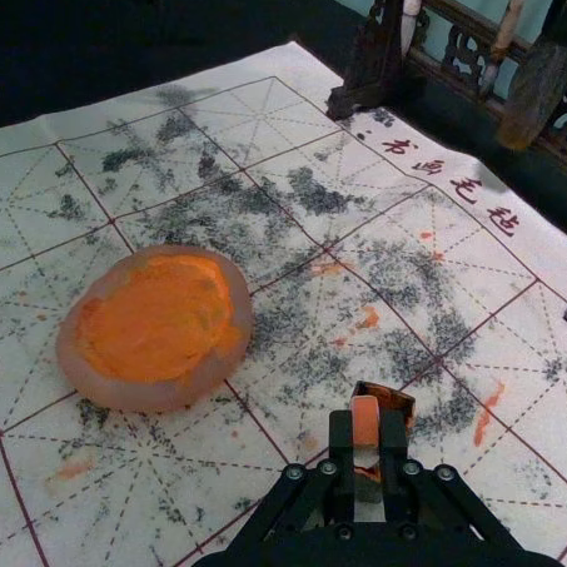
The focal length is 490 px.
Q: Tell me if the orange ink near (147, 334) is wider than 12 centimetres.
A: no
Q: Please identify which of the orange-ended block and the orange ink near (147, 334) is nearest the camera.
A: the orange-ended block
